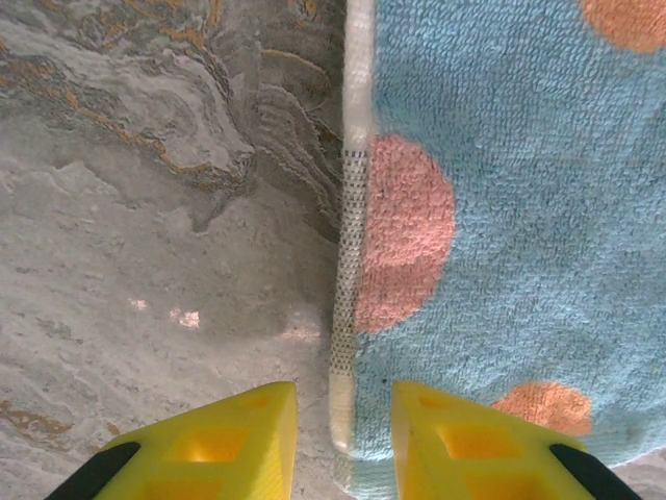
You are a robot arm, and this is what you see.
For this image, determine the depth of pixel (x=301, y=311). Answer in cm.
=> 10.8
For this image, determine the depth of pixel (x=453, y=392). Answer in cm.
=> 11.8
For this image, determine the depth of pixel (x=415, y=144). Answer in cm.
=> 9.3
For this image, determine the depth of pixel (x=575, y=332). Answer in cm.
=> 11.7
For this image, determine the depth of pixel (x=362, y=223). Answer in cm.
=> 9.7
